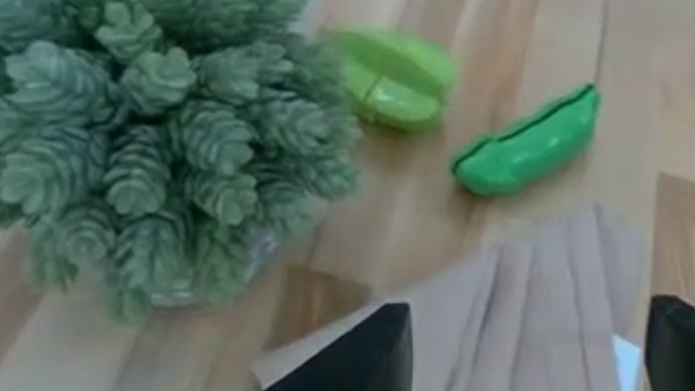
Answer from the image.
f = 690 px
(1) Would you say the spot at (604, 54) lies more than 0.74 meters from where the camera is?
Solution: nope
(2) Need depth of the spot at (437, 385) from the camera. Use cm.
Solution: 26.7 centimeters
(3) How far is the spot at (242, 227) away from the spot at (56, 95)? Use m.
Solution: 0.069 meters
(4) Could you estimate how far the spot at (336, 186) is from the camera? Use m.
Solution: 0.247 meters
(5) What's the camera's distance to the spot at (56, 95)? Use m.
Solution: 0.207 meters
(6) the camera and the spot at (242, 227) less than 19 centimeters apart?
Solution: nope
